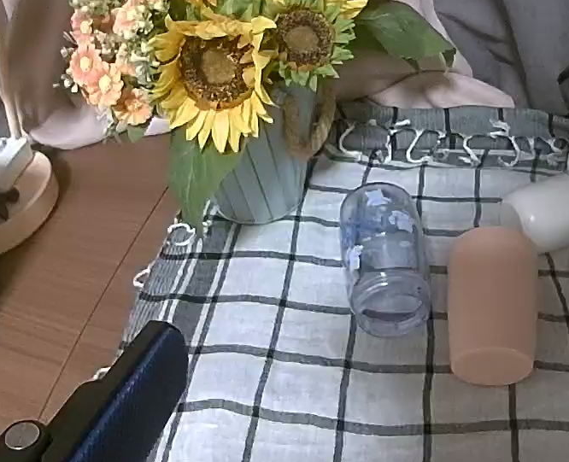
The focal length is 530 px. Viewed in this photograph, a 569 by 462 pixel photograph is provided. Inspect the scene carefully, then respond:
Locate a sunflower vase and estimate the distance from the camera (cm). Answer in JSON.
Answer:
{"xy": [261, 108], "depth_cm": 33.6}

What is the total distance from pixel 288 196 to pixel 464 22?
29.5cm

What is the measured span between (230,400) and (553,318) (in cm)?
26.7

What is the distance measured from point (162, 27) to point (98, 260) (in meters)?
0.269

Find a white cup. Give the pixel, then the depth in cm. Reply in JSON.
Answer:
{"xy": [545, 211], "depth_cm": 41.2}

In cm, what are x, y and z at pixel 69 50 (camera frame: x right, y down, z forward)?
(-17.0, -12.9, 36.2)

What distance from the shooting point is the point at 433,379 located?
36.9 cm

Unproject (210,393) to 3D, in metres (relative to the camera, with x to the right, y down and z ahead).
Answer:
(-0.059, 0.121, 0.383)

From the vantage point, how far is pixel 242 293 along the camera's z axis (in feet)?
1.501

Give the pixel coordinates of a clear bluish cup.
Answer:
(385,271)

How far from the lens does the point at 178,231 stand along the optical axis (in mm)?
528

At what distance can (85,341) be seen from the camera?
43.9 centimetres

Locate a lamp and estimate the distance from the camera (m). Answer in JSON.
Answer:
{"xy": [2, 73], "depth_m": 0.587}

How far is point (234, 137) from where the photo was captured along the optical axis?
0.358 meters

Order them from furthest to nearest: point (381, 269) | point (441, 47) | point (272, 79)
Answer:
point (441, 47) → point (381, 269) → point (272, 79)

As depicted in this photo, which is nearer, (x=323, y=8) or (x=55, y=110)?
(x=323, y=8)

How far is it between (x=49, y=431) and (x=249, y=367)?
0.326m

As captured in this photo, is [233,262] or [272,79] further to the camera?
[233,262]

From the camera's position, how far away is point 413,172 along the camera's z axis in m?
0.556

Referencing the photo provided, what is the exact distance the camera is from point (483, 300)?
353mm

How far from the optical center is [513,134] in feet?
1.799

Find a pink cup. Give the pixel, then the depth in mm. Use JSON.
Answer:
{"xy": [492, 306], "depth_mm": 348}
